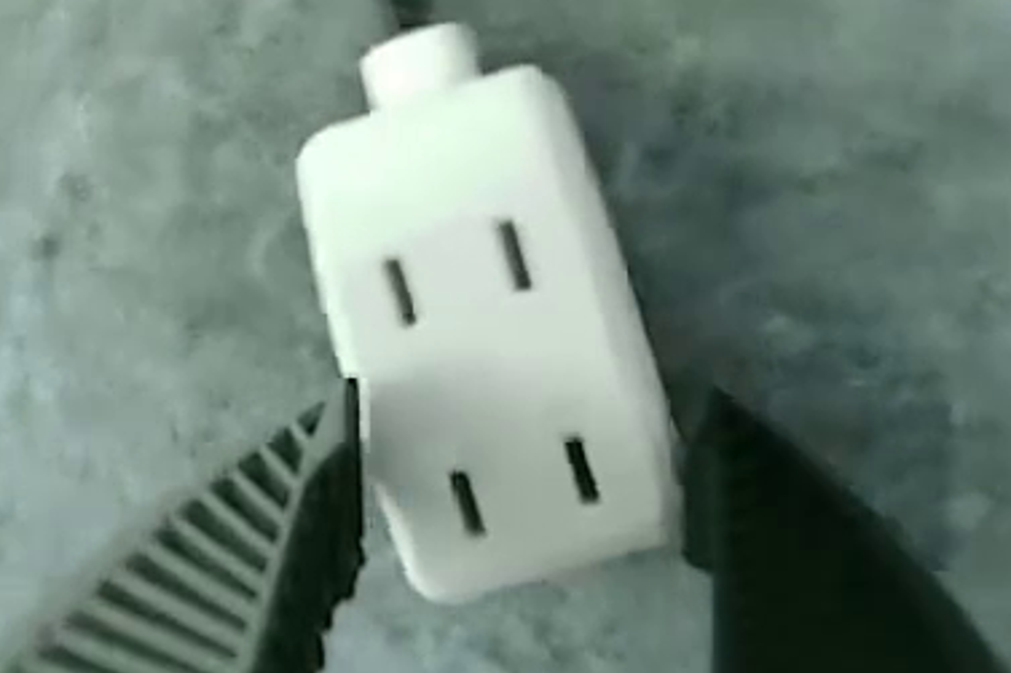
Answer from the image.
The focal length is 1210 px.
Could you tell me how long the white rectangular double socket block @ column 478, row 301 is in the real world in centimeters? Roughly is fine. About 5 centimeters.
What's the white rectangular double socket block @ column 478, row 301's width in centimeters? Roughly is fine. Approximately 3 centimeters.
